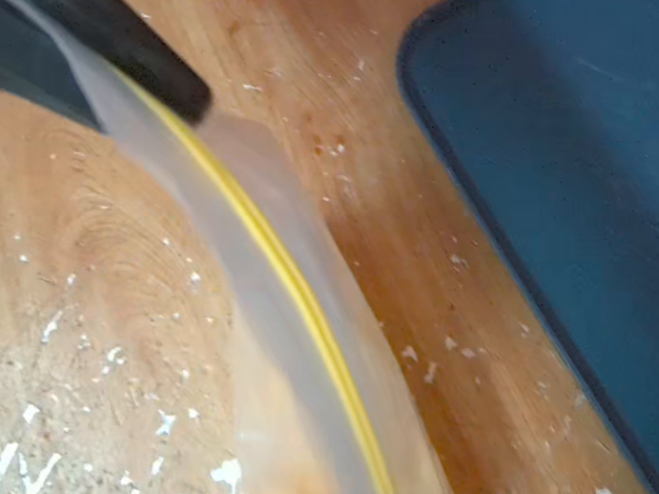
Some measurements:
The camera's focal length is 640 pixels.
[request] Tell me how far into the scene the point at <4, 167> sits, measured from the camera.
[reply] Close to 31.1cm.
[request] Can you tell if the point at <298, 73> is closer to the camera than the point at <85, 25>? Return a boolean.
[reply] false
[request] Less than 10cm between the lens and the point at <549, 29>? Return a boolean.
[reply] false
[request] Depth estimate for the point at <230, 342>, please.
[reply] Approximately 27.7cm.
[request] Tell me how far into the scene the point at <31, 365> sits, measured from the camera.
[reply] 28.5cm or so.
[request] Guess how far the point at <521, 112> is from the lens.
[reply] About 28.4cm from the camera.
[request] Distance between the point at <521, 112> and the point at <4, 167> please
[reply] roughly 23.4cm
